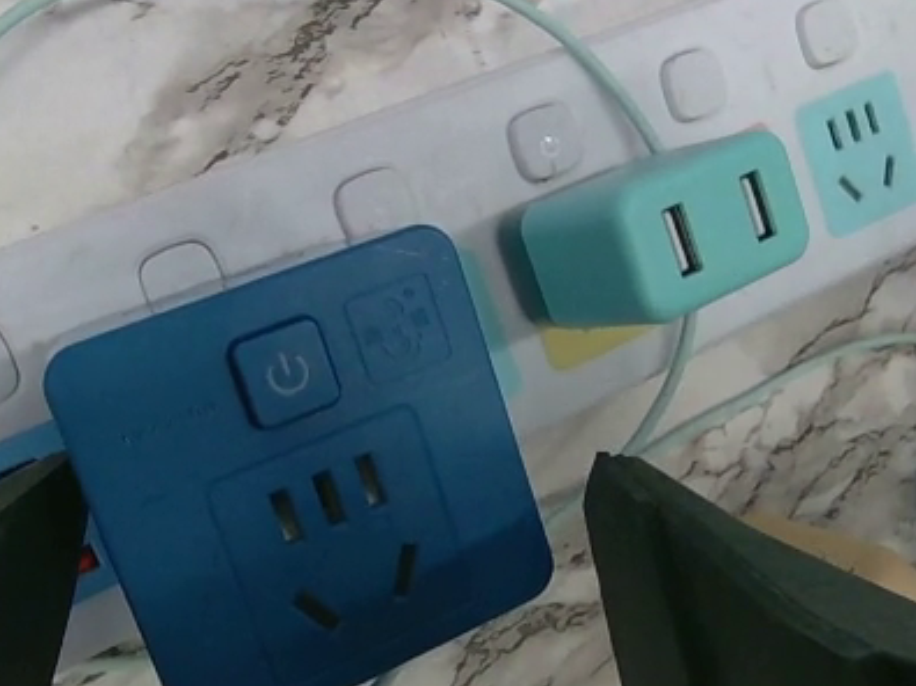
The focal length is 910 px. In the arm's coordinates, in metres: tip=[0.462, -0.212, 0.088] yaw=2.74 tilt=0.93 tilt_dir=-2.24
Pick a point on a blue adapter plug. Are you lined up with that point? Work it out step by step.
Blue adapter plug: pixel (293, 448)
Going straight down, the gripper lands at: (344, 476)
Error right in the picture ~ -0.014 m
Error up in the picture ~ 0.007 m
Picture right, in the arm's axes = (cos(yaw), sin(yaw)) = (cos(2.74), sin(2.74)) = (-0.920, 0.391)
Picture up, in the arm's axes = (-sin(yaw), cos(yaw)) = (-0.391, -0.920)
Move = error right * picture right + error up * picture up = -0.014 * (-0.920, 0.391) + 0.007 * (-0.391, -0.920) = (0.010, -0.012) m
New position = tip + move = (0.462, -0.212) + (0.010, -0.012) = (0.472, -0.224) m
Length of the move = sqrt(0.010**2 + (-0.012)**2) = 0.016 m
Lined up (within 0.02 m)? 0.016 < 0.02, so yes
